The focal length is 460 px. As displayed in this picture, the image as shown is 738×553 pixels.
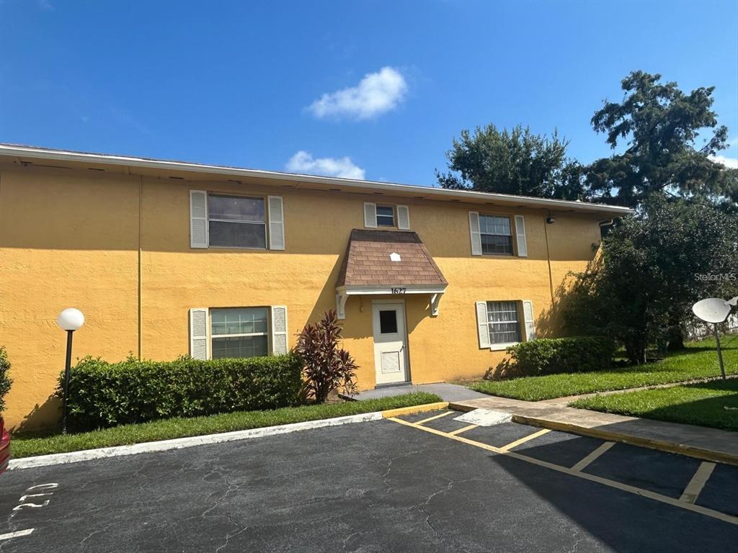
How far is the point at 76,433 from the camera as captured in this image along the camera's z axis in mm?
7629

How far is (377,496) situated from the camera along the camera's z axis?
4582mm

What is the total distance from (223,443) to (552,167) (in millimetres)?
24751

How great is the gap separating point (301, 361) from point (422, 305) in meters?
3.88

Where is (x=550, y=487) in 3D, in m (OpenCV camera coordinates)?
(1.83, 2.13, 4.63)

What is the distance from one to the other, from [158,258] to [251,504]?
6589mm

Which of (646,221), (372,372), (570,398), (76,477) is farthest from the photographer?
(646,221)

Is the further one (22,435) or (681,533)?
(22,435)

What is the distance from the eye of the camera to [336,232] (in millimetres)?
11391

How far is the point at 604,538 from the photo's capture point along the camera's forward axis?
3.50 meters

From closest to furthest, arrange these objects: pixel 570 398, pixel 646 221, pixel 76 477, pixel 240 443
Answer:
pixel 76 477, pixel 240 443, pixel 570 398, pixel 646 221

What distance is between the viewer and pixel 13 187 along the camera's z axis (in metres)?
8.74

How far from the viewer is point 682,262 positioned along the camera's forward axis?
1278 cm

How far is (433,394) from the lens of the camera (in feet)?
31.8

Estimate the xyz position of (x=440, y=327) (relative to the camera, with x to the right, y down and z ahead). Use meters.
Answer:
(1.89, 1.36, 12.12)

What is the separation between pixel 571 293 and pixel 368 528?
12551 millimetres

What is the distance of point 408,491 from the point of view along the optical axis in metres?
4.70

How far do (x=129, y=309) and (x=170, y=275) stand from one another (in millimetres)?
1027

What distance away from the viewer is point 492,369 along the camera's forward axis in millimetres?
12742

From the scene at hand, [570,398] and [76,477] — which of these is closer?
[76,477]

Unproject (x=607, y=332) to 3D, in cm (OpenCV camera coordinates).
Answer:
(687, 161, 1320)

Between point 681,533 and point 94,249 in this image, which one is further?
point 94,249

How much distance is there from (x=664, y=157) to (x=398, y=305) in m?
21.6
